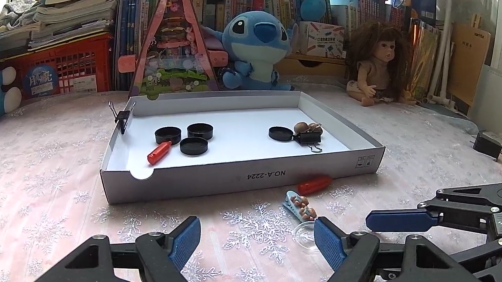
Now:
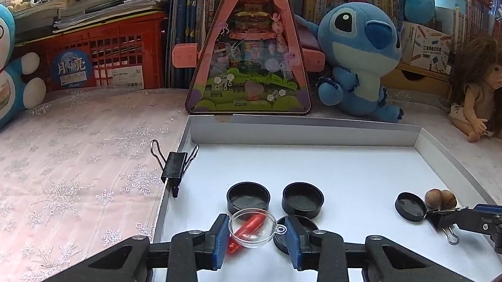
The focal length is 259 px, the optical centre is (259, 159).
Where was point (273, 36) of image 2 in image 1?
[187, 43]
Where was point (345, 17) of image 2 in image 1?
[240, 23]
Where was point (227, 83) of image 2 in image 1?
[157, 79]
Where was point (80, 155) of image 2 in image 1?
[57, 131]
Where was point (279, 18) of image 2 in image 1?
[191, 30]
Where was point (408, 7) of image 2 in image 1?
[303, 9]
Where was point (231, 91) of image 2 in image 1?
[160, 85]
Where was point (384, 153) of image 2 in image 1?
[270, 111]
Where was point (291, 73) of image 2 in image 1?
[202, 68]
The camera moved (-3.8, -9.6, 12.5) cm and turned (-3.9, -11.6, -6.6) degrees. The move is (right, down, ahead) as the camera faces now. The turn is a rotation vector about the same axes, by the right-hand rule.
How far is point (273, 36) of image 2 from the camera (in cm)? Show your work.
Same point in image 1: (187, 43)
Lens distortion: too large to triangulate
Depth by eye ≈ 32.7 cm
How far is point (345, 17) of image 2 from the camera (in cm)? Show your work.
Same point in image 1: (240, 23)
Lens distortion: too large to triangulate
Depth by eye ≈ 32.4 cm
